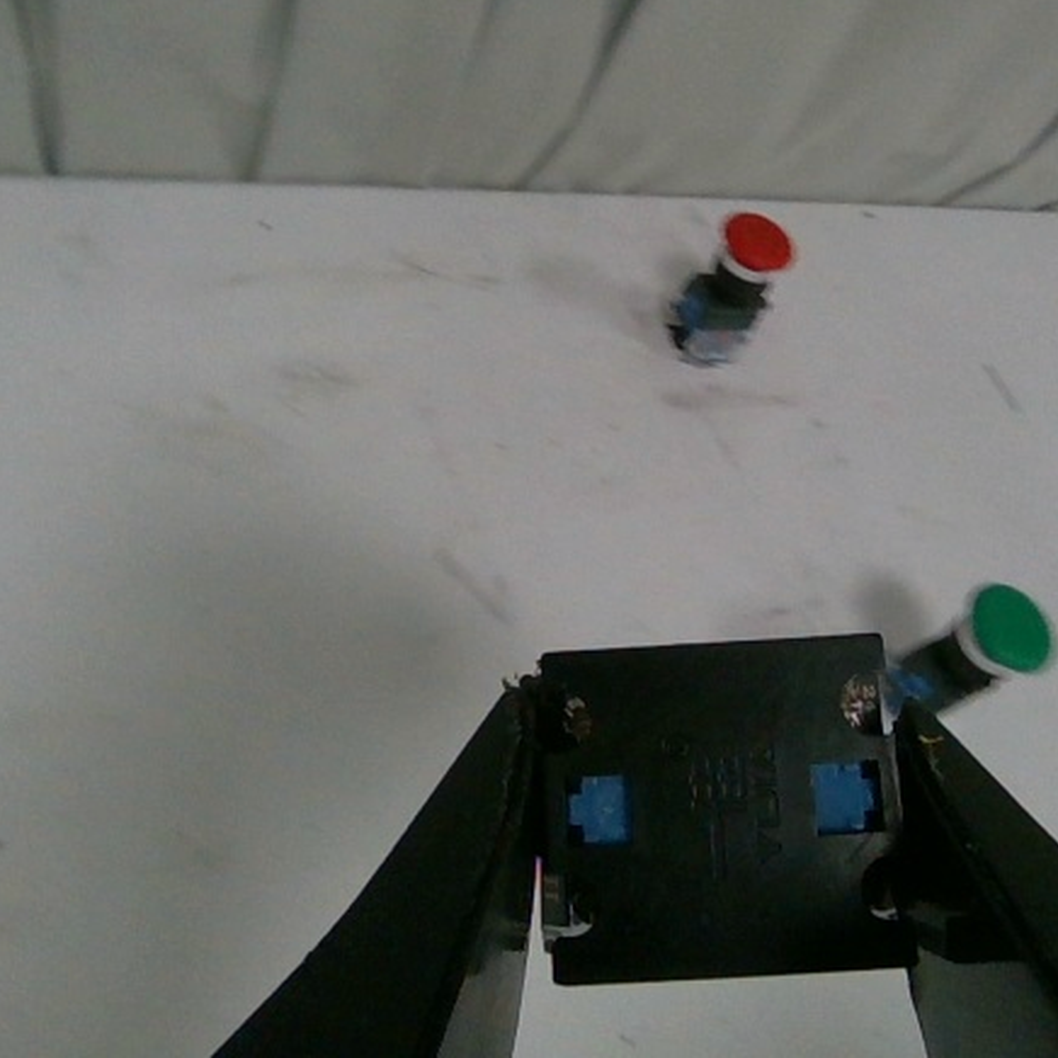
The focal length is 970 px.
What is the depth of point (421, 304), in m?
0.465
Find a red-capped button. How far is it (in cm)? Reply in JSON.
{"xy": [760, 246], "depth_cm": 46.3}
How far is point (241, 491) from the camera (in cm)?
37.4
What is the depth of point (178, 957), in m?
0.280
